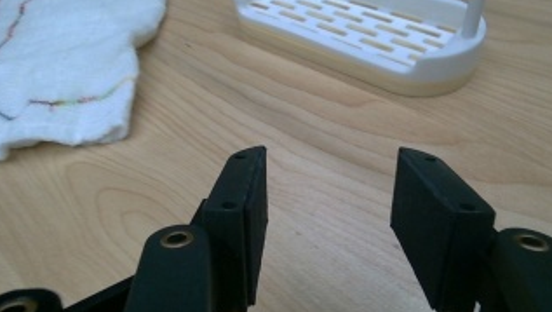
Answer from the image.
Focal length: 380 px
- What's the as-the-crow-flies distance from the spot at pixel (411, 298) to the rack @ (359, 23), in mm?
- approximately 168mm
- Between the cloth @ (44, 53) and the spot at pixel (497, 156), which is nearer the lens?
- the spot at pixel (497, 156)
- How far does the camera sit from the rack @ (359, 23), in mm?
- approximately 234mm
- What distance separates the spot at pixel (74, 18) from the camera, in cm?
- approximately 29.4cm
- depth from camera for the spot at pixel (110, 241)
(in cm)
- approximately 17.0cm
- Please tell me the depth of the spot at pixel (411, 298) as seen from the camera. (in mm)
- approximately 133mm
